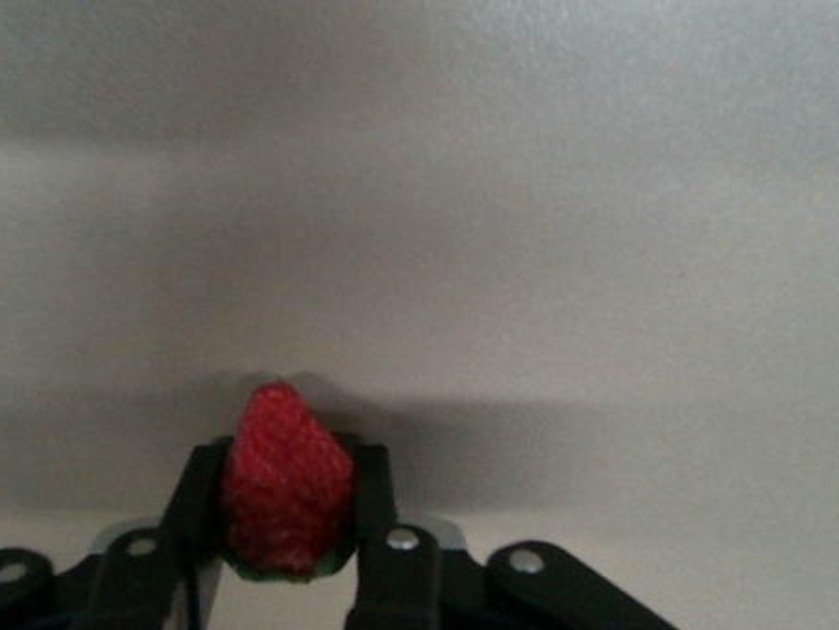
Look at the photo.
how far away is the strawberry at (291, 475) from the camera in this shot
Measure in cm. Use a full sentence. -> Seen from the camera, the strawberry at (291, 475) lies at a depth of 13.7 cm.
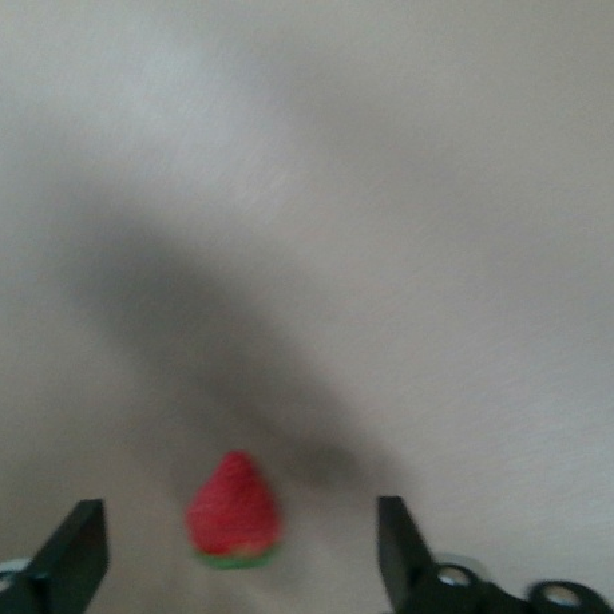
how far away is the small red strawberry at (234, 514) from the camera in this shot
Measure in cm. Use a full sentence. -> Seen from the camera, the small red strawberry at (234, 514) lies at a depth of 18.9 cm.
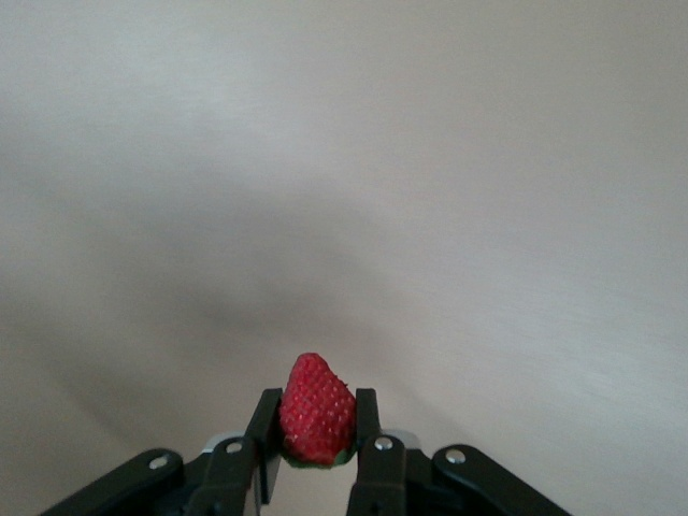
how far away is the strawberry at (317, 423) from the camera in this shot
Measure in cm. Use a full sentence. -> Seen from the camera, the strawberry at (317, 423) lies at a depth of 13.2 cm.
